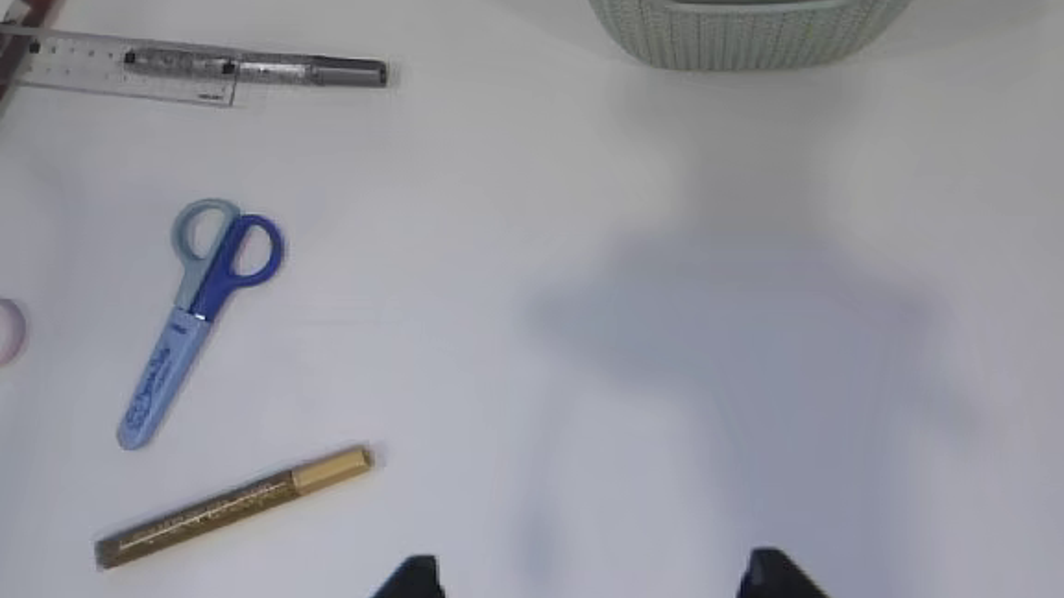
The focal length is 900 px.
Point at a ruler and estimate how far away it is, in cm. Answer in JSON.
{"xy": [67, 61], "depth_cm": 45.2}
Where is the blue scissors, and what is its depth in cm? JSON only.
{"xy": [211, 279], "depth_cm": 42.8}
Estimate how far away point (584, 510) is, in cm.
40.1
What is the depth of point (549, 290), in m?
0.416
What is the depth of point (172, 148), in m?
0.444
